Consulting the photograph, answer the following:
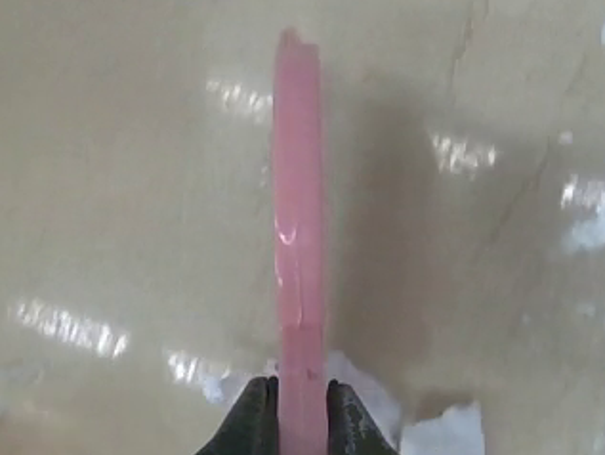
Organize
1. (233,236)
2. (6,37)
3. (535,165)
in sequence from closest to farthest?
(535,165)
(233,236)
(6,37)

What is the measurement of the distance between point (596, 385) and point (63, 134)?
23.0cm

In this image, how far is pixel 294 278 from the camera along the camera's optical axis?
137 millimetres

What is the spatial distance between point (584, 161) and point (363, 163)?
78 mm

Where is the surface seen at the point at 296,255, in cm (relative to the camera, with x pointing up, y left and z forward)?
(-0.5, 0.1, 13.9)

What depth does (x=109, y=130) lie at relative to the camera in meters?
0.308

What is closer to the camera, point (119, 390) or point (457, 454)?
point (457, 454)

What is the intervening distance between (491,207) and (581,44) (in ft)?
0.203

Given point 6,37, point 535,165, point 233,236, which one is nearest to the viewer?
point 535,165

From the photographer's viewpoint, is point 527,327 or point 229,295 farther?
point 229,295

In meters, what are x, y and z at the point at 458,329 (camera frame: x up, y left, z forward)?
(-0.038, -0.058, 0.275)

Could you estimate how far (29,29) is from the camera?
1.035 feet

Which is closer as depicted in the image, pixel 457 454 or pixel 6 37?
pixel 457 454

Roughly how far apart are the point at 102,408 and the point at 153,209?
0.089 metres

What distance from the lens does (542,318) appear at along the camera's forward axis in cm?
26.7

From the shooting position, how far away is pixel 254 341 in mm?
297

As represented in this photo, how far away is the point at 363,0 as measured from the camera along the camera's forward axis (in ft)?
0.917

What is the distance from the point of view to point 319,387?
0.124 meters

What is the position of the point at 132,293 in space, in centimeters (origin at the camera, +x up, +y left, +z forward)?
(-2.7, 7.0, 31.0)

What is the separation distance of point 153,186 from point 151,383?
81mm

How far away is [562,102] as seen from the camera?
0.863 ft

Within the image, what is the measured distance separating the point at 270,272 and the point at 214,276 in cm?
2.3

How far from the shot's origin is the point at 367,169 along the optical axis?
0.924ft
